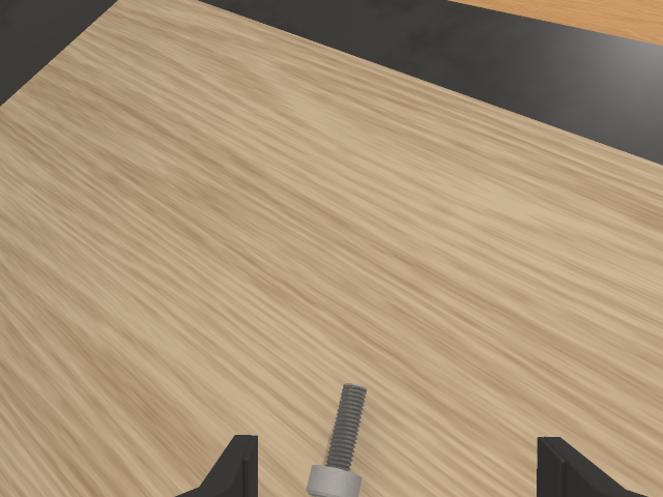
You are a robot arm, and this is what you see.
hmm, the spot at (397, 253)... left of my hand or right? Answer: right
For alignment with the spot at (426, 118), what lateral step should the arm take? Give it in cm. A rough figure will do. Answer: right 3 centimetres
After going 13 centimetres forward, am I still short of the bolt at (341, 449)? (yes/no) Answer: no
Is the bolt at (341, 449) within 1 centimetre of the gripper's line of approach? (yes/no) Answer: no
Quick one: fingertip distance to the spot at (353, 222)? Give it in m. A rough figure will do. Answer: roughly 0.16 metres
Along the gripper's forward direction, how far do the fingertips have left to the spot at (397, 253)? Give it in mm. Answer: roughly 130 millimetres
